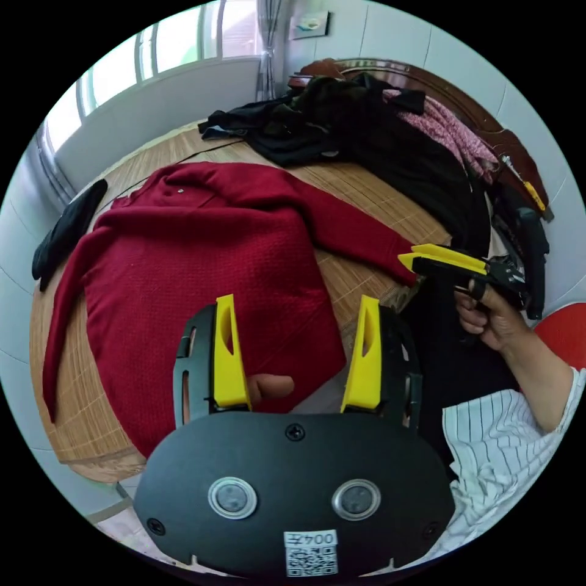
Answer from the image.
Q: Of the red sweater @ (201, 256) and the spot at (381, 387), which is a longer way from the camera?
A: red sweater @ (201, 256)
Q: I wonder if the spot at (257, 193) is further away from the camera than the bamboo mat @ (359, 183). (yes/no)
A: no
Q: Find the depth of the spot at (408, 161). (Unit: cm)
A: 33.5
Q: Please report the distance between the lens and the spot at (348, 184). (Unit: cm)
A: 35.6
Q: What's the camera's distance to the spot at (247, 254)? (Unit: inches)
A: 8.7
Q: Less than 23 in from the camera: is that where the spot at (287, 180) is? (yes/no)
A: yes
